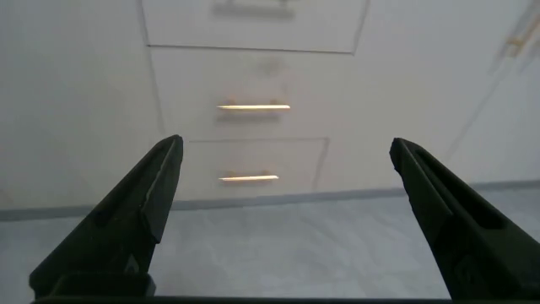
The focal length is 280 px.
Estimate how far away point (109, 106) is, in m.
0.580
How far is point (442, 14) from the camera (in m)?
0.578
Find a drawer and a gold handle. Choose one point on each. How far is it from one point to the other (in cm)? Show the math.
Drawer: at (314, 25), depth ~ 54.6 cm
Gold handle: at (515, 41), depth ~ 65.0 cm
Gap across the image ~ 49.2 cm
Depth gap = 65.0 - 54.6 = 10.4 cm
Straight-line distance = sqrt(gap across the image**2 + depth gap**2) = sqrt(49.2**2 + 10.4**2) = 50.3 cm
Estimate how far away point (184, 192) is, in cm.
80.0
